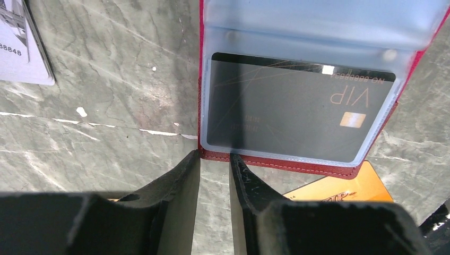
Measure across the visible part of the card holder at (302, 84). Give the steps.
Real size: about 9.8 cm
Edge pixels: (199, 89), (402, 89)
Size in the image = 402 - 199 = 203 px
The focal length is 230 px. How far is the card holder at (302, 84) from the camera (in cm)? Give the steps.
Distance from the camera = focal length * real size / size in the image = 230 * 9.8 / 203 = 11.1 cm
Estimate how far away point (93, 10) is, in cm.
10.8
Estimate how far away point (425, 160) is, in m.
0.143
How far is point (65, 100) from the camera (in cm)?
14.0
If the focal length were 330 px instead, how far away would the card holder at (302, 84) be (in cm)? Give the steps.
Distance from the camera = focal length * real size / size in the image = 330 * 9.8 / 203 = 15.9 cm
